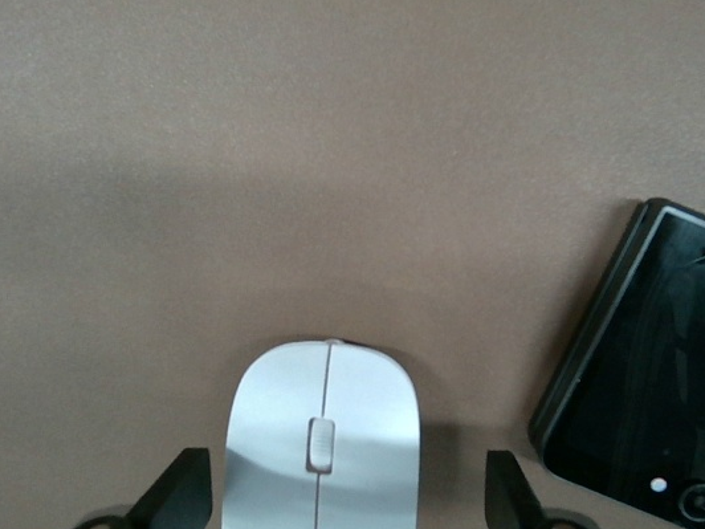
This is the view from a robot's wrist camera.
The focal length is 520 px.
Question: Turn the photo upside down with a half-turn. Is the white oval mouse then to the right or left of the phone?
Answer: right

Question: A gripper sweeps horizontally across the image from the right edge to the left edge. Which does it pass first, the phone or the white oval mouse?
Answer: the phone

